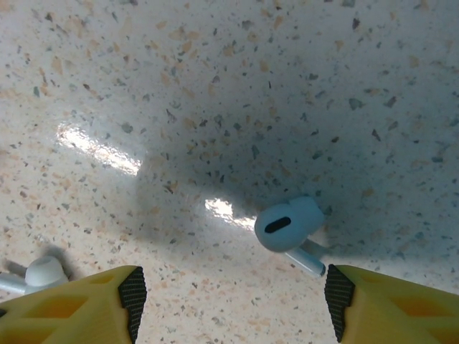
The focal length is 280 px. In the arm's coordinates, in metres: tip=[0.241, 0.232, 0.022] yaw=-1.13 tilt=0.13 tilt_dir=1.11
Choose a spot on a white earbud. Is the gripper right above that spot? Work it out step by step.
White earbud: at (290, 225)
Going straight down, the gripper lands at: (237, 254)
Offset right in the picture ≈ 0.017 m
Offset up in the picture ≈ 0.021 m
Picture right, in the arm's axes = (cos(yaw), sin(yaw)) = (cos(-1.13), sin(-1.13)) = (0.427, -0.904)
Picture up, in the arm's axes = (-sin(yaw), cos(yaw)) = (0.904, 0.427)
Move = offset right × picture right + offset up × picture up = 0.017 × (0.427, -0.904) + 0.021 × (0.904, 0.427) = (0.026, -0.006) m
Target = tip + move = (0.241, 0.232) + (0.026, -0.006) = (0.267, 0.226) m
Length of the move = √(0.026² + (-0.006)²) = 0.027 m
Lined up (within 0.02 m)? 0.027 ≥ 0.02, so no
